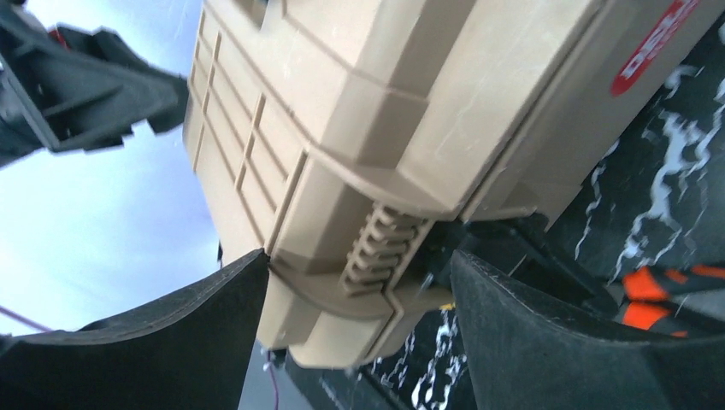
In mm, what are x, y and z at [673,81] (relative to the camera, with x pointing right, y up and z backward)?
(190, 78, -224)

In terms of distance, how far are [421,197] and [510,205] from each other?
0.152ft

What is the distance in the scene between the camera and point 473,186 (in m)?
0.121

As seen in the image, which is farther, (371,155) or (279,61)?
(279,61)

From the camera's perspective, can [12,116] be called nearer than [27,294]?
Yes

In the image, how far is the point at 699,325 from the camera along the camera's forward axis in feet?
0.684

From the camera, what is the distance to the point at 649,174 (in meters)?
0.232

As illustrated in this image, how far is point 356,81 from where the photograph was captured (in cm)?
11.7

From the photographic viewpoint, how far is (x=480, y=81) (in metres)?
0.113

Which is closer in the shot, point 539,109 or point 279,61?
point 539,109

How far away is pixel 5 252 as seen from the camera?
62.9 cm

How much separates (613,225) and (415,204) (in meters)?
0.198

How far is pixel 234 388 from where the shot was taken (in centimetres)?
11.1

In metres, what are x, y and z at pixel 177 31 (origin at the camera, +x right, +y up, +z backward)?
(-0.335, 0.321, -0.663)

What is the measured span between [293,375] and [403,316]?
0.514m

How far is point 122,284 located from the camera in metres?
0.762

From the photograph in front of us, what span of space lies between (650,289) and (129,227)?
81.7 cm

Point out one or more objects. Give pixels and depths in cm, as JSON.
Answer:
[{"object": "toolbox", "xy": [359, 112], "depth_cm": 12.0}]
